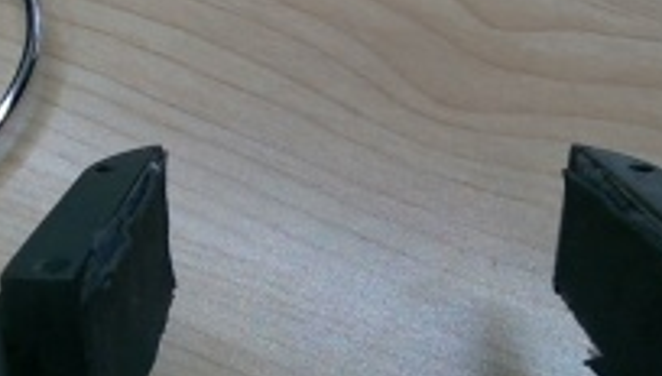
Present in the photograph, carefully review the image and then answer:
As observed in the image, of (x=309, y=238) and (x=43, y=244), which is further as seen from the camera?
(x=309, y=238)

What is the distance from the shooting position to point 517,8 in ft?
0.533

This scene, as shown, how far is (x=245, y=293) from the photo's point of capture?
0.131m

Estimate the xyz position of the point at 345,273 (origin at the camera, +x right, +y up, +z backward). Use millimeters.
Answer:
(3, -16, -133)

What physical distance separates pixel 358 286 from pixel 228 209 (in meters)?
0.030

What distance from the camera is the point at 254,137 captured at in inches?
5.77

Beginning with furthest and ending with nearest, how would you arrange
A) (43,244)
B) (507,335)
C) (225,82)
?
(225,82)
(507,335)
(43,244)

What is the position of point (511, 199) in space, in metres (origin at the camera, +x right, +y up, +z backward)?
(0.035, -0.002, -0.140)

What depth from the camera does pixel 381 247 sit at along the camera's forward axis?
13.5 centimetres

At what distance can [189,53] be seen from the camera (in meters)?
0.157

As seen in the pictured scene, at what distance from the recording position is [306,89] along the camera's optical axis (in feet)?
0.500

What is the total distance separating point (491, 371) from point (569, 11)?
0.281ft

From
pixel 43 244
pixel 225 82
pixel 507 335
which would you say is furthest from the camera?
pixel 225 82

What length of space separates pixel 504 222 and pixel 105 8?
0.339 ft

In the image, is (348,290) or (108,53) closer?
(348,290)

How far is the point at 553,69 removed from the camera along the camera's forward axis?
0.506 feet

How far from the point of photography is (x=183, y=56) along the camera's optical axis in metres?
0.157

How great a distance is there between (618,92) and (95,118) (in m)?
0.112

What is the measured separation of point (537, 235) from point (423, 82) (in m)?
0.041

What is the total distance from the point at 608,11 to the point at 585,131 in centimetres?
3.4

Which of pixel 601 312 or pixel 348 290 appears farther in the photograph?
pixel 348 290

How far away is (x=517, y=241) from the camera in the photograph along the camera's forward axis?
0.135 m

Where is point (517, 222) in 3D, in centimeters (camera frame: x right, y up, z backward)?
(3.6, -0.6, -13.7)
